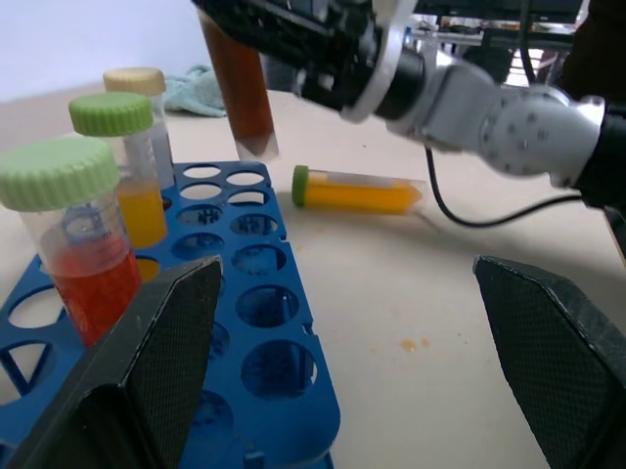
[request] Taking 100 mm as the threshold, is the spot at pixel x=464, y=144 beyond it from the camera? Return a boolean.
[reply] True
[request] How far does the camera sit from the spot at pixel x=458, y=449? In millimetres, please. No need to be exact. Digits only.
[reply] 160
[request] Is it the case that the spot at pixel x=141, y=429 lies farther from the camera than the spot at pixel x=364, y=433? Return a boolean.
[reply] False
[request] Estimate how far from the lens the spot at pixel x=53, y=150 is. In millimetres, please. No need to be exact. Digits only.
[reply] 118
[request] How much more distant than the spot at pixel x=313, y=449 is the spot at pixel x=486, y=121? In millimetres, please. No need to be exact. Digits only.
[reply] 122
